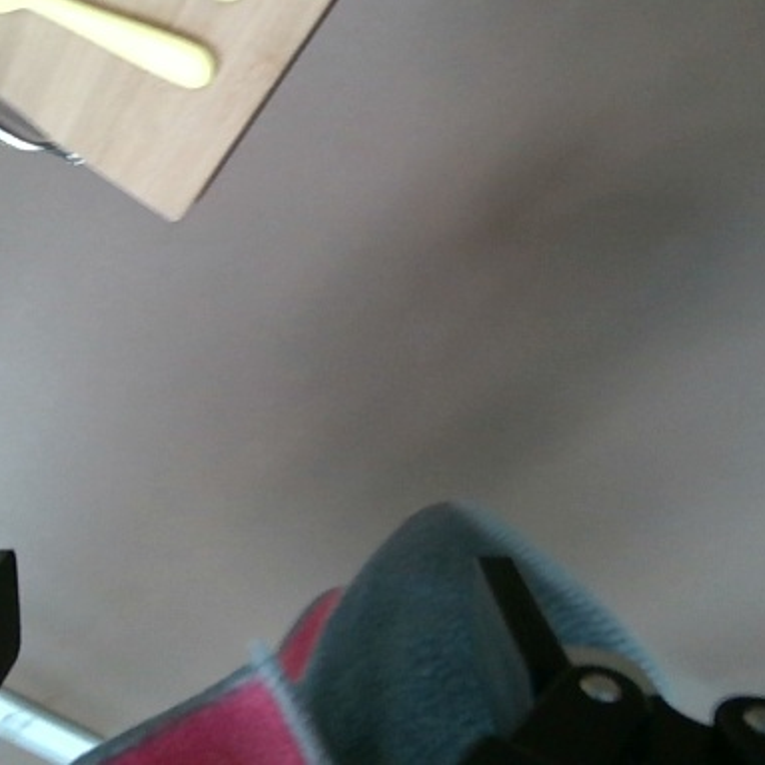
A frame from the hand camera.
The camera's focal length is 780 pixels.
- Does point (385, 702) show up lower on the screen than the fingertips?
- Yes
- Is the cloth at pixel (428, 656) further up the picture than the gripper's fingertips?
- No
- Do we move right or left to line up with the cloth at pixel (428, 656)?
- Right
